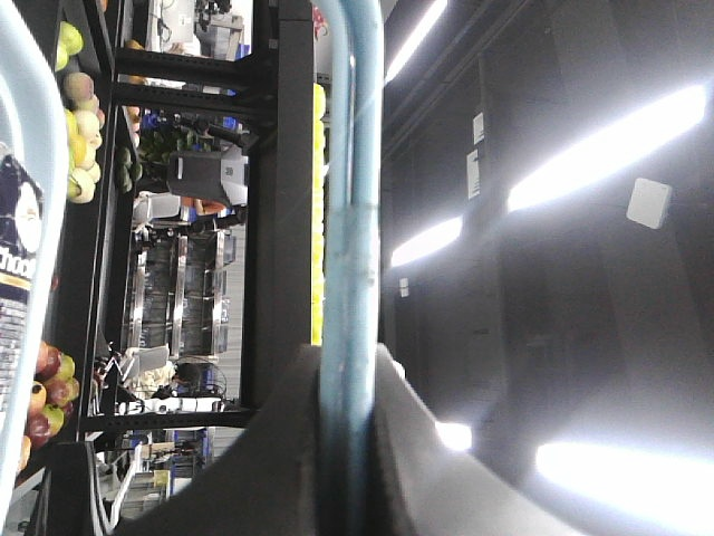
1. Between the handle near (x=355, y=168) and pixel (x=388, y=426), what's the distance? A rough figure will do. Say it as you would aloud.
five centimetres
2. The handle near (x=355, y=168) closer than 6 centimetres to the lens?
no
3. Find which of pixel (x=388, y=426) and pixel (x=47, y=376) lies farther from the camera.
pixel (x=47, y=376)
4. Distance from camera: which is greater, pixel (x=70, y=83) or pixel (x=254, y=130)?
pixel (x=254, y=130)
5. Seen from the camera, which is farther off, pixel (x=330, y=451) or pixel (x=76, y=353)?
pixel (x=76, y=353)
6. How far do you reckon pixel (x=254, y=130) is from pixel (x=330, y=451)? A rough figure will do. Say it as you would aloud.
one hundred ninety-nine centimetres
